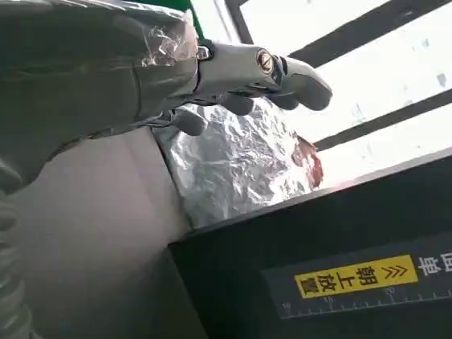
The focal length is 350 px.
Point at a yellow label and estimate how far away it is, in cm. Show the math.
Position in the image: (388, 272)
Edges: (297, 287), (414, 268)
Span in the image = sqrt((414 - 297)^2 + (287 - 268)^2) = 119 px
True span: about 8.5 cm
Depth = focal length * true span / span in the image = 350 * 8.5 / 119 = 25.0 cm
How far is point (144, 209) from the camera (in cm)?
31.7
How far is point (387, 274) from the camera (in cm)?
24.0
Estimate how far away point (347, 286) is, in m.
0.255
